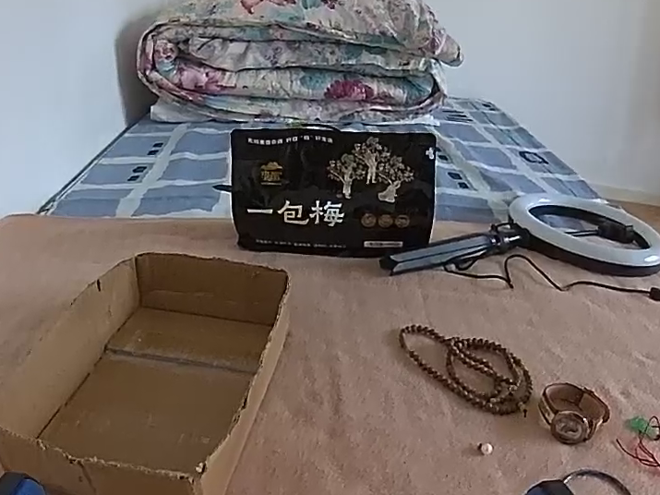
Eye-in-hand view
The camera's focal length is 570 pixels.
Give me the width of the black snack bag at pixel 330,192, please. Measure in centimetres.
roughly 14.7 centimetres
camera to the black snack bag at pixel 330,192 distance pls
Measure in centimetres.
64.4 centimetres or so.
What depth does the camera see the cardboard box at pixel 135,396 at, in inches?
Approximately 18.1 inches.
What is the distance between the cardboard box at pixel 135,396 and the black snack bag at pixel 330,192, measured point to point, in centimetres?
Roughly 33.1 centimetres.
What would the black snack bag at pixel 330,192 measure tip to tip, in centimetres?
Best guess, 23.5 centimetres.
